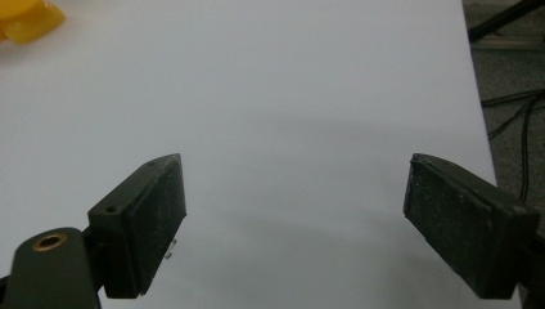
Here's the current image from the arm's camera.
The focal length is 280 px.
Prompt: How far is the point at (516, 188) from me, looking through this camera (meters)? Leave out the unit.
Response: 0.708

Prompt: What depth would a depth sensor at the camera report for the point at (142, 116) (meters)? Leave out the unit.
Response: 0.172

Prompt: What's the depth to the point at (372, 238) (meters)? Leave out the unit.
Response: 0.115

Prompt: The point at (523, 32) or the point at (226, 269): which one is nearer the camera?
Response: point at (226, 269)

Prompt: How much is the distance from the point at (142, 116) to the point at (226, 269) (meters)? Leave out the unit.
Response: 0.109

